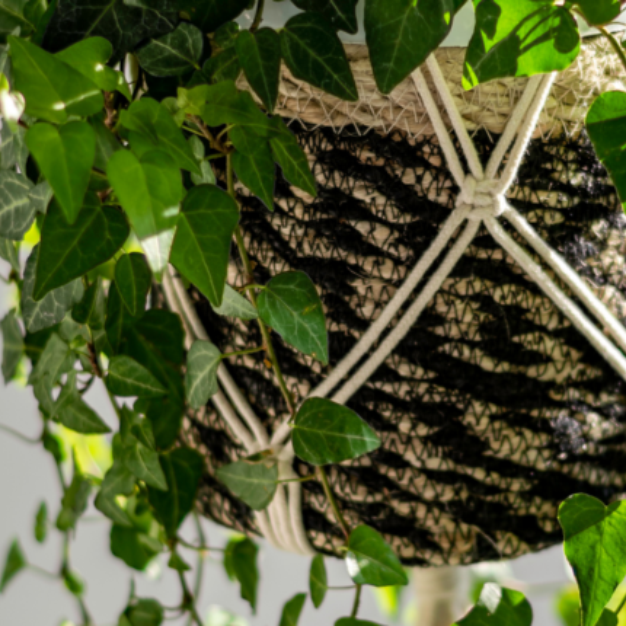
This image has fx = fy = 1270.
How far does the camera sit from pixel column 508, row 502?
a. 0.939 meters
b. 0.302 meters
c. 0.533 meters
c

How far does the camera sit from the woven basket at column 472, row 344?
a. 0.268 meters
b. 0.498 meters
b

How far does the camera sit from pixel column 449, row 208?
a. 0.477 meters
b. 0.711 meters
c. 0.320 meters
a

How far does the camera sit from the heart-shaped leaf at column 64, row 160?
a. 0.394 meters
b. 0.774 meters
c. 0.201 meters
a

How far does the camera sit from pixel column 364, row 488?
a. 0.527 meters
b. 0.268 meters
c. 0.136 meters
a

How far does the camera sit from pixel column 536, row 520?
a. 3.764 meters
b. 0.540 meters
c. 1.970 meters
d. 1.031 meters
b

